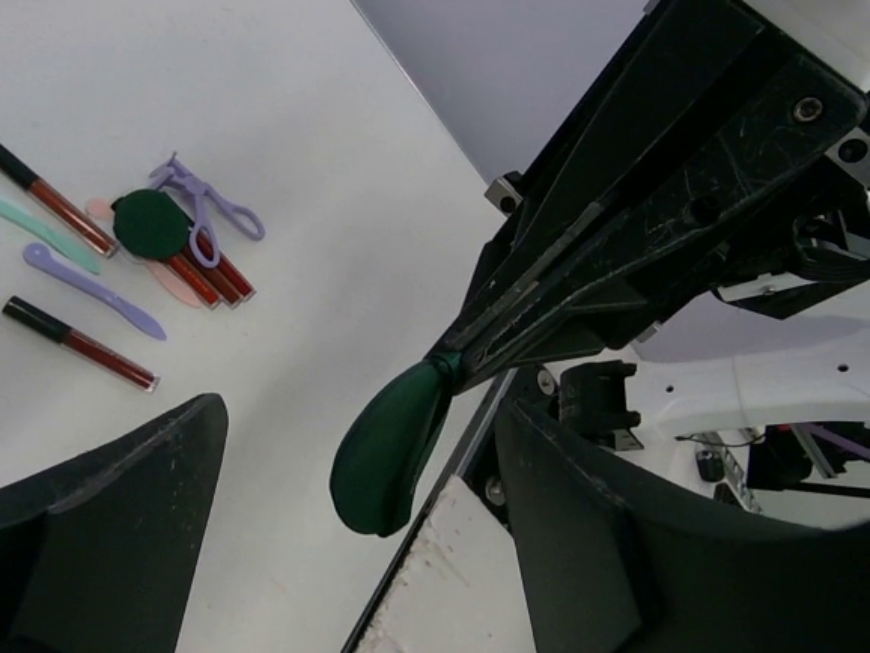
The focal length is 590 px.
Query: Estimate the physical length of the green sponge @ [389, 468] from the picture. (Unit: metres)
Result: 0.045
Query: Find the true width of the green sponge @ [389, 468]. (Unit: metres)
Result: 0.021
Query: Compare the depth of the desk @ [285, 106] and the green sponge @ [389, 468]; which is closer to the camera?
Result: green sponge
